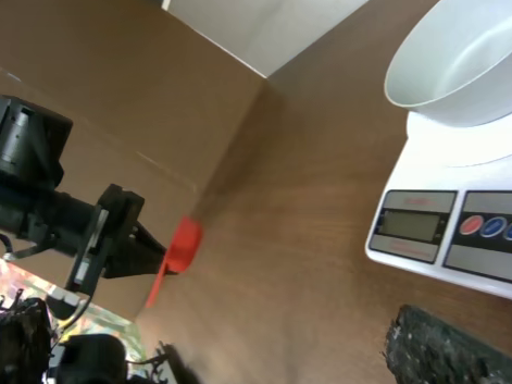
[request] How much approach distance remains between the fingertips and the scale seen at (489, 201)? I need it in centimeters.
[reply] 13.0 cm
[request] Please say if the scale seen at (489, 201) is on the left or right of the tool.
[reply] right
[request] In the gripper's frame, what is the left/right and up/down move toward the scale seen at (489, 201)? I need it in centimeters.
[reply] right by 16.8 cm, down by 2.9 cm
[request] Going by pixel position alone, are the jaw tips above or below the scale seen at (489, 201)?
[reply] below
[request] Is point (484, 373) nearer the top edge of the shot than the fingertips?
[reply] no
